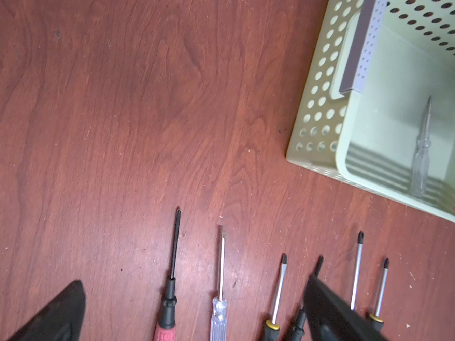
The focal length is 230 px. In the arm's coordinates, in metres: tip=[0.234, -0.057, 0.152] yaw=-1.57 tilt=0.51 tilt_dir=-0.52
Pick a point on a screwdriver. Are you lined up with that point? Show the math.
Screwdriver: at (168, 334)
Where the gripper would land: (159, 202)
Error right in the image ≈ 0.005 m
Error up in the image ≈ -0.118 m
Image right, in the arm's axes = (cos(yaw), sin(yaw)) = (cos(-1.57), sin(-1.57)) = (0.001, -1.000)
Image up, in the arm's axes = (-sin(yaw), cos(yaw)) = (1.000, 0.001)
Move = error right × image right + error up × image up = 0.005 × (0.001, -1.000) + (-0.118) × (1.000, 0.001) = (-0.118, -0.005) m
New position = tip + move = (0.234, -0.057) + (-0.118, -0.005) = (0.116, -0.062) m
Length of the move = √((-0.118)² + (-0.005)²) = 0.118 m
Lined up (within 0.02 m)? 0.118 ≥ 0.02, so no
